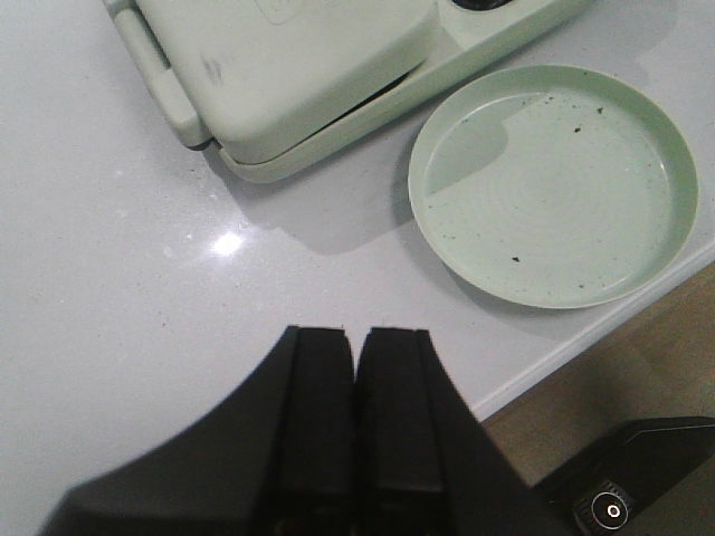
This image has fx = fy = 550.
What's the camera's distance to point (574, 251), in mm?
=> 361 mm
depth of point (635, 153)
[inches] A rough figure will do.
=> 15 in
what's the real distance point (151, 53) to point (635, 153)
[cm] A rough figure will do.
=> 34 cm
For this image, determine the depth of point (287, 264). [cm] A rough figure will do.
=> 39 cm
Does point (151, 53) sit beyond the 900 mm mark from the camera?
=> no
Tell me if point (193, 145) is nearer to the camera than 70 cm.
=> yes
